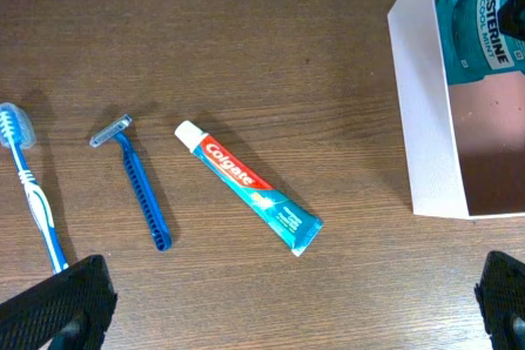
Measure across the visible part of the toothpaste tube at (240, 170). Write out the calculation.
Real span ≈ 13.8 cm
Edge pixels: (193, 123), (310, 240)
Span in the image = √((310 - 193)² + (240 - 123)²) = 165 px
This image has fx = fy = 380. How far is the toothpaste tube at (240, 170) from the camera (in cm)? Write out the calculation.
Depth = focal length · real span / span in the image = 380 · 13.8 / 165 = 31.8 cm
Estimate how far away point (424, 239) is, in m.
0.33
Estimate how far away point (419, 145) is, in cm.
30.8
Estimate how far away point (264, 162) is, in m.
0.33
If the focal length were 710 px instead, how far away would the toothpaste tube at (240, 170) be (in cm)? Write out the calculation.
Depth = focal length · real span / span in the image = 710 · 13.8 / 165 = 59.4 cm
